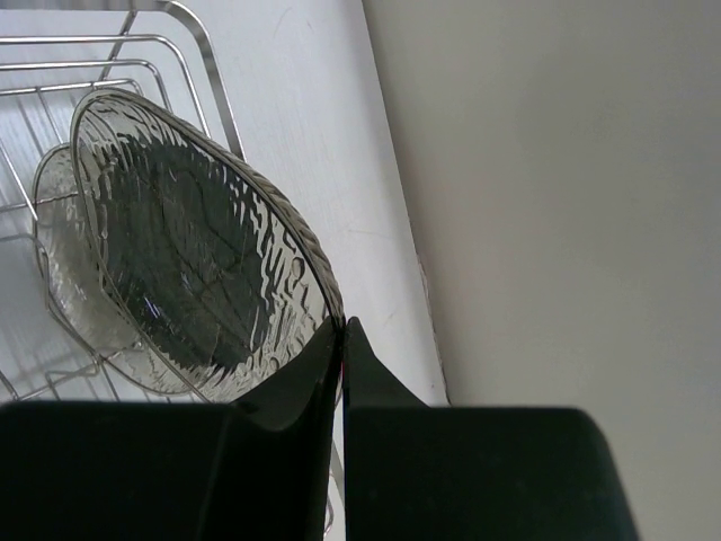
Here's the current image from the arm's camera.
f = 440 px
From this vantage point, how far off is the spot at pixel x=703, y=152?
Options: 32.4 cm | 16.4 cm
32.4 cm
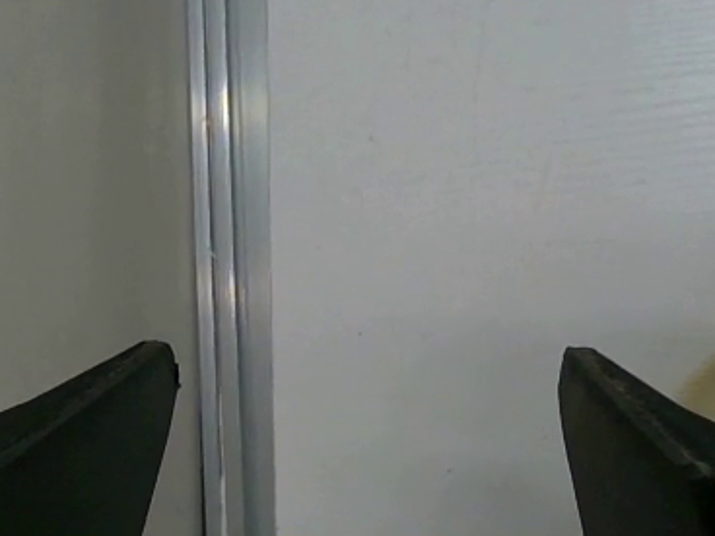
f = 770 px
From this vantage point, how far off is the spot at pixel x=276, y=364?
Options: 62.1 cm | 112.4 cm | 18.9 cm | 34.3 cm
34.3 cm
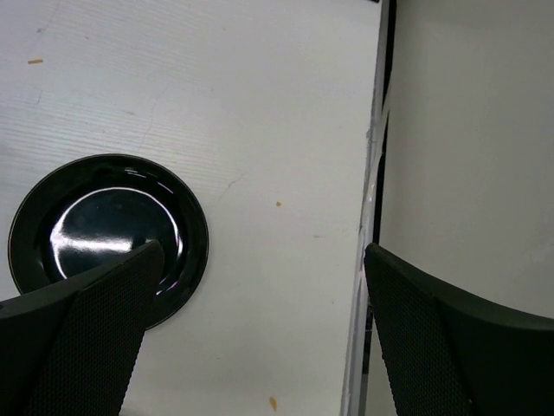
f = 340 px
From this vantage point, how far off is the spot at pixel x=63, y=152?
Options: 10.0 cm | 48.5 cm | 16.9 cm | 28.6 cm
28.6 cm
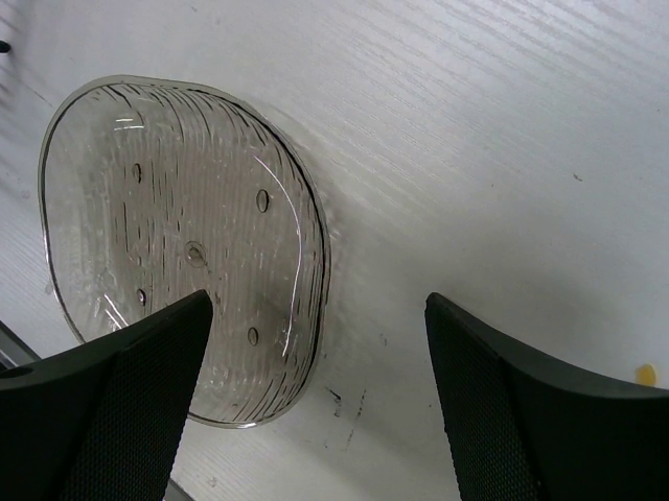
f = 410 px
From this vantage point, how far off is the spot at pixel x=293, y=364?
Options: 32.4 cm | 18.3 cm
18.3 cm
